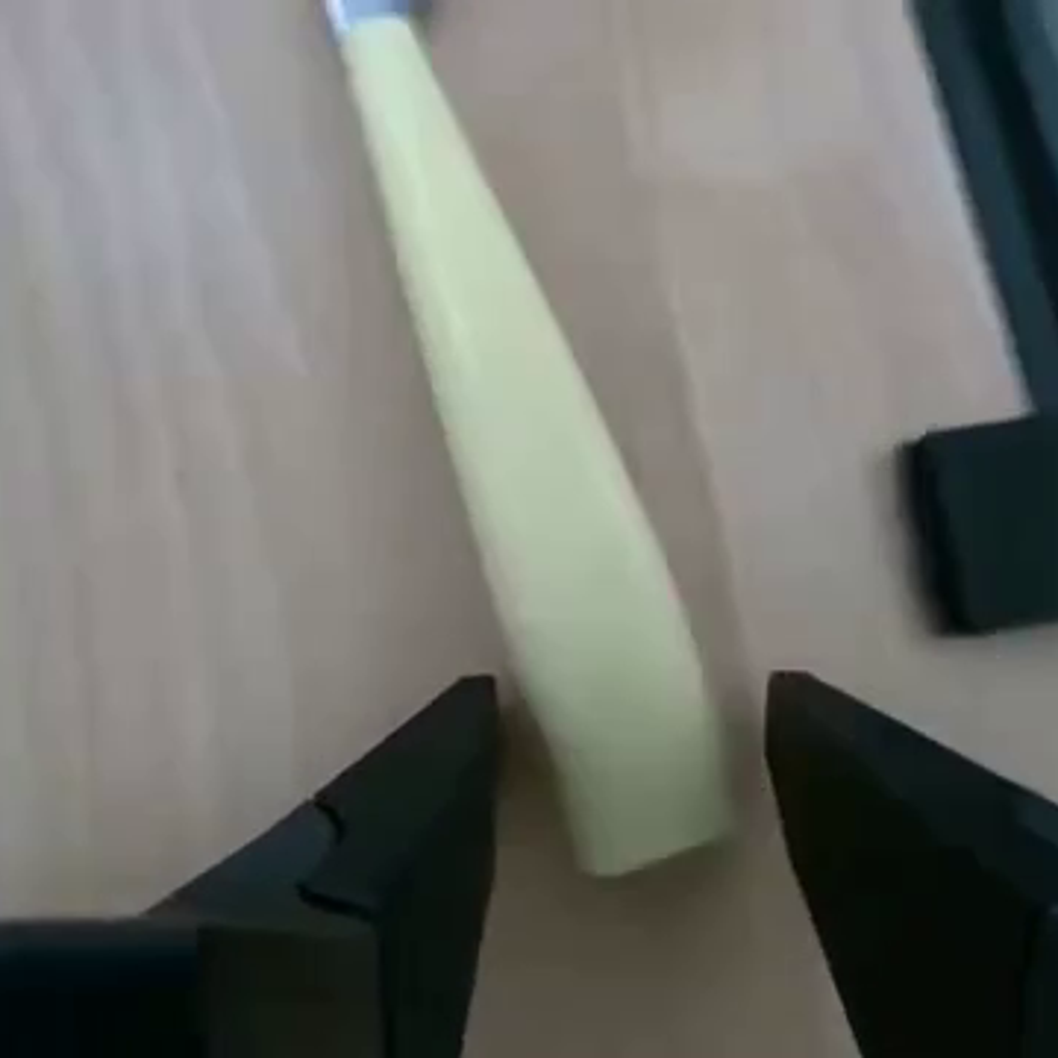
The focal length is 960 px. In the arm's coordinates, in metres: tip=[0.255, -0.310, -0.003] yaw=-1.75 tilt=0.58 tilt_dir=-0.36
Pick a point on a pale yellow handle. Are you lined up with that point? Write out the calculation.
Pale yellow handle: pixel (606, 662)
Where the gripper would land: (622, 706)
Offset right in the image ≈ -0.003 m
Offset up in the image ≈ 0.005 m
Image right, in the arm's axes = (cos(yaw), sin(yaw)) = (cos(-1.75), sin(-1.75)) = (-0.178, -0.984)
Image up, in the arm's axes = (-sin(yaw), cos(yaw)) = (0.984, -0.178)
Move = offset right × image right + offset up × image up = -0.003 × (-0.178, -0.984) + 0.005 × (0.984, -0.178) = (0.005, 0.002) m
Goal = tip + move = (0.255, -0.310) + (0.005, 0.002) = (0.260, -0.308) m
Distance to move = √(0.005² + 0.002²) = 0.005 m
Lined up (within 0.02 m)? 0.005 < 0.02, so yes
